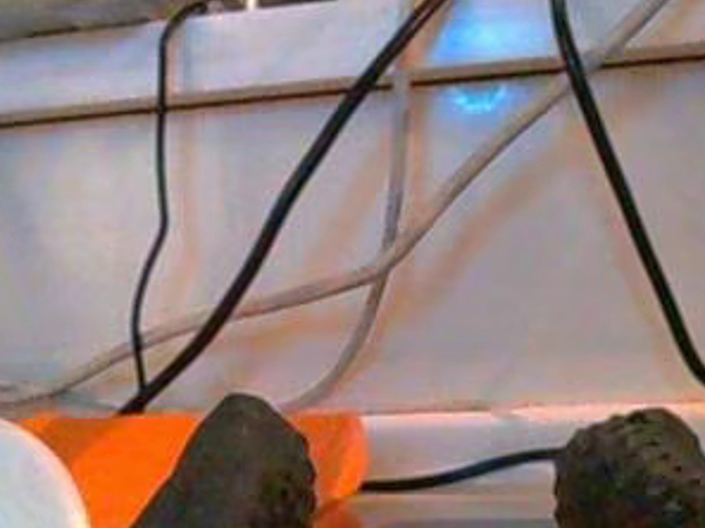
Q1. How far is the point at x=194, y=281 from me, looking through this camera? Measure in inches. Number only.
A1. 19.7

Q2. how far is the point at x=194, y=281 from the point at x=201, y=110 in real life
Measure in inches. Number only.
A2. 3.4

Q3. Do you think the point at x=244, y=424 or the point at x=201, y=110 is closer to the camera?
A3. point at x=244, y=424

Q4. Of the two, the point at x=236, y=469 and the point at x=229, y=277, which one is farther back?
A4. point at x=229, y=277

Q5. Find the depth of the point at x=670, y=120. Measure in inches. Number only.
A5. 17.6

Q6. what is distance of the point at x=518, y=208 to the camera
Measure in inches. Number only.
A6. 18.1

